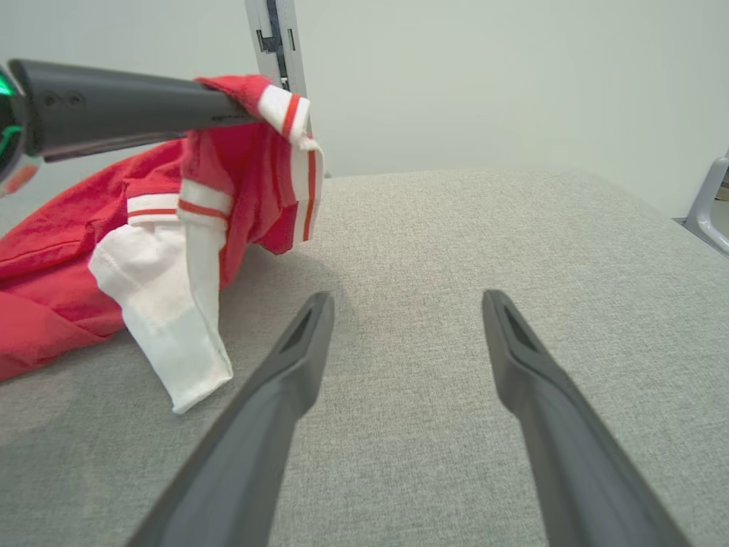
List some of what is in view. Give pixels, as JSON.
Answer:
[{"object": "white striped cuff", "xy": [154, 207]}]

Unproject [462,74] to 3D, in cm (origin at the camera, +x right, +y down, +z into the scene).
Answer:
(19.6, -39.6, 72.8)

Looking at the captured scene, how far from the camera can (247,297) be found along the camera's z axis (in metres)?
0.274

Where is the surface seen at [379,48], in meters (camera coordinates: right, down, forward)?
(0.028, -0.427, 0.702)

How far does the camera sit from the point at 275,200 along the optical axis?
20.8cm

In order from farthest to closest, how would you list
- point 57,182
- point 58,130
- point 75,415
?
point 57,182
point 75,415
point 58,130

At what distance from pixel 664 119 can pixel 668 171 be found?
0.451 ft

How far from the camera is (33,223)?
0.272m

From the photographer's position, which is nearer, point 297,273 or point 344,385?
point 344,385

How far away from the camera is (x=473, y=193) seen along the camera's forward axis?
40.5 centimetres

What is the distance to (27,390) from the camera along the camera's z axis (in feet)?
0.733

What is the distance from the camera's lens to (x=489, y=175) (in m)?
0.450

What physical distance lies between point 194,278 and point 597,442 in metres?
0.192

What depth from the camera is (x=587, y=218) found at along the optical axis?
351 mm

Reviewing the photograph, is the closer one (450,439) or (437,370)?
(450,439)

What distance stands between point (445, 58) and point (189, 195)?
690 millimetres

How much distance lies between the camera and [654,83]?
72.7cm

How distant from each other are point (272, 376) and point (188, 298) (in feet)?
0.485
